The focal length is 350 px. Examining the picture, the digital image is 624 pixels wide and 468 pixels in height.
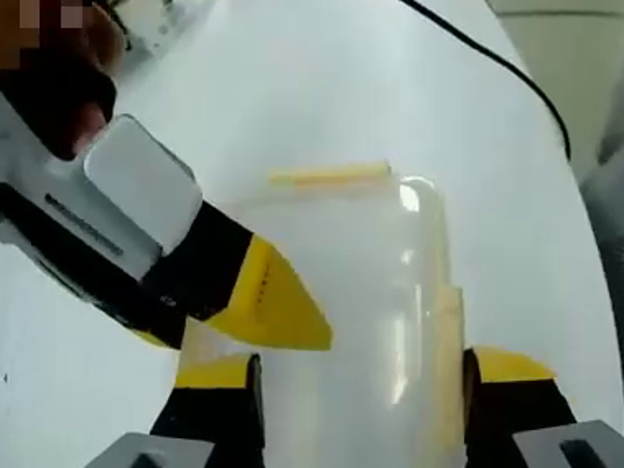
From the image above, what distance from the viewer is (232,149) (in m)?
0.30

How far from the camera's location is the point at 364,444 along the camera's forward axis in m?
0.16

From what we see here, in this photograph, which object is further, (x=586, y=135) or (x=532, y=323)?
(x=586, y=135)

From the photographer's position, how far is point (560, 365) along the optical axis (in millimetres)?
146

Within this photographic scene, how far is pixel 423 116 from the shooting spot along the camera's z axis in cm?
25.0

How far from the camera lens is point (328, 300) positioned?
20.0 cm

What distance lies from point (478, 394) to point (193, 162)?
302mm

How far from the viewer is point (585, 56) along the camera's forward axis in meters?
1.10

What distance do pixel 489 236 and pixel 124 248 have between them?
19.2 centimetres

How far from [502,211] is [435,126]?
87 mm

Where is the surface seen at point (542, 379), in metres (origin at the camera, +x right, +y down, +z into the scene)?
(0.059, 0.041, 0.072)

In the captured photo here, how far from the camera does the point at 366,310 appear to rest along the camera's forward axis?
7.38 inches

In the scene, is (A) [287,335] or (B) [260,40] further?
(B) [260,40]

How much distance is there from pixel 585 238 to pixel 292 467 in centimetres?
22.3

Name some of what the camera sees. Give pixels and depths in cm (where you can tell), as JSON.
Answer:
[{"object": "white table", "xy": [315, 61], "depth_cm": 32.5}, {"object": "yellow latch", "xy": [326, 177]}, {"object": "clear plastic container", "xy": [351, 323]}]

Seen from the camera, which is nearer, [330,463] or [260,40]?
[330,463]

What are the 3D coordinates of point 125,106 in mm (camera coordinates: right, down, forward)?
(-275, -173, 430)

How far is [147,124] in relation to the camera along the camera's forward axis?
38.0 centimetres
